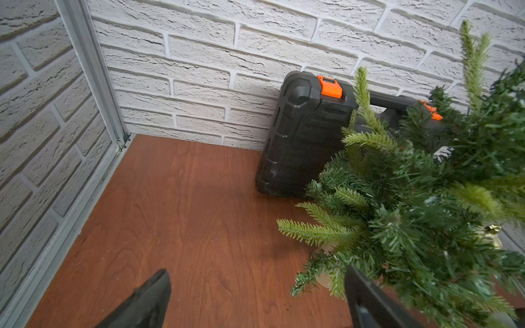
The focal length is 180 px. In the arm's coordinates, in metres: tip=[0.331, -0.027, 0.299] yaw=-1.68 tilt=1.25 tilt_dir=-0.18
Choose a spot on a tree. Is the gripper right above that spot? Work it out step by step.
Tree: at (407, 207)
Going straight down, the gripper lands: below the picture
Error right in the picture ≈ 0.190 m
Error up in the picture ≈ 0.090 m
Picture right, in the arm's axes = (cos(yaw), sin(yaw)) = (cos(-1.68), sin(-1.68)) = (-0.109, -0.994)
Picture up, in the arm's axes = (-sin(yaw), cos(yaw)) = (0.994, -0.109)
Move = error right × picture right + error up × picture up = 0.190 × (-0.109, -0.994) + 0.090 × (0.994, -0.109) = (0.069, -0.199) m
Goal = tip + move = (0.331, -0.027) + (0.069, -0.199) = (0.400, -0.226) m
Distance to move = √(0.069² + (-0.199)²) = 0.211 m
Lined up (within 0.02 m)? 0.211 ≥ 0.02, so no
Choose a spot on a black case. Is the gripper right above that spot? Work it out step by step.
Black case: at (310, 115)
Going straight down, the gripper lands: below the picture
Error right in the picture ≈ 0.099 m
Error up in the picture ≈ 0.246 m
Picture right, in the arm's axes = (cos(yaw), sin(yaw)) = (cos(-1.68), sin(-1.68)) = (-0.109, -0.994)
Picture up, in the arm's axes = (-sin(yaw), cos(yaw)) = (0.994, -0.109)
Move = error right × picture right + error up × picture up = 0.099 × (-0.109, -0.994) + 0.246 × (0.994, -0.109) = (0.234, -0.125) m
Goal = tip + move = (0.331, -0.027) + (0.234, -0.125) = (0.565, -0.152) m
Distance to move = √(0.234² + (-0.125)²) = 0.265 m
Lined up (within 0.02 m)? 0.265 ≥ 0.02, so no
